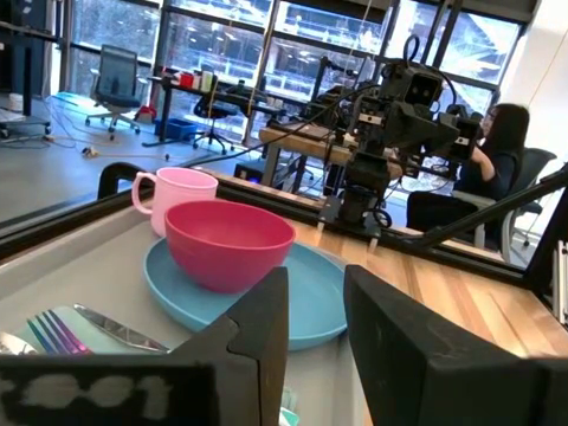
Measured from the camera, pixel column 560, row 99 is 3.17 meters away.
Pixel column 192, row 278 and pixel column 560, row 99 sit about 3.79 meters from each other.
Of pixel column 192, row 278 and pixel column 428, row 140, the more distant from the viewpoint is pixel column 428, row 140.
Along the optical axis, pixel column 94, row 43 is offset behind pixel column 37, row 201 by 2.68 meters.
